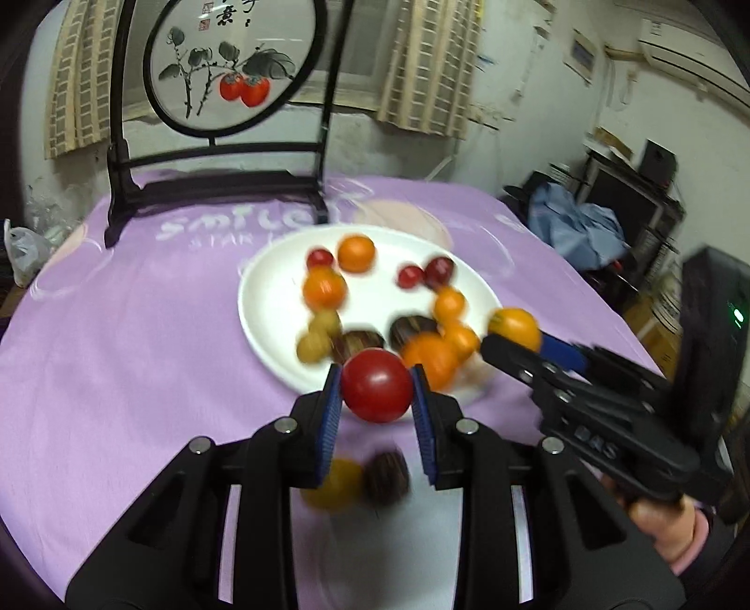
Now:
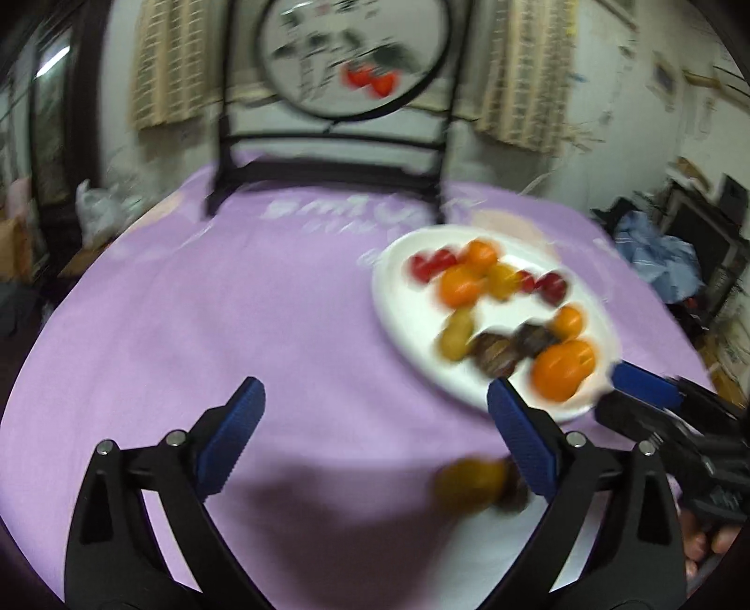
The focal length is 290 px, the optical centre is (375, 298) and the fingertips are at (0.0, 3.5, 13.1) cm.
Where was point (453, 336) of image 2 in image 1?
[312, 337]
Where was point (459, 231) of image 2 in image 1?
[333, 229]
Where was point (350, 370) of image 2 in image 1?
[222, 380]
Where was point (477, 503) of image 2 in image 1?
[344, 503]
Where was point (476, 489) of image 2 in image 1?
[342, 491]
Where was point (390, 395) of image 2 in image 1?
[257, 401]
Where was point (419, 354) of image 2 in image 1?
[281, 359]
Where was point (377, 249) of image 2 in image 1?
[254, 258]
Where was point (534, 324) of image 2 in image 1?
[409, 315]
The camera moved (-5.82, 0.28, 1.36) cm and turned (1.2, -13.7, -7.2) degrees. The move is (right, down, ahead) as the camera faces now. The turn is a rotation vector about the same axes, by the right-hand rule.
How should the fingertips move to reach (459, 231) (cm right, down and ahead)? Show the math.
Match in image 1: (333, 229)
Lens distortion: too large to triangulate
Estimated depth ≈ 33.6 cm
Right of the camera ≈ 10.3 cm
Down from the camera ≈ -8.1 cm
From the fingertips = (right, down, depth) − fingertips = (10.3, -8.1, 33.6) − (0.0, 3.5, 13.1) = (10.3, -11.6, 20.5) cm
Would the fingertips close on that exact spot? no
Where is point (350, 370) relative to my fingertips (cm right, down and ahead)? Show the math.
Match in image 1: (222, 380)
Lens distortion: too large to triangulate
Estimated depth ≈ 20.7 cm
Right of the camera ≈ -1.8 cm
Down from the camera ≈ 5.3 cm
From the fingertips = (right, down, depth) − fingertips = (-1.8, 5.3, 20.7) − (0.0, 3.5, 13.1) = (-1.8, 1.8, 7.6) cm
Would the fingertips close on that exact spot? no
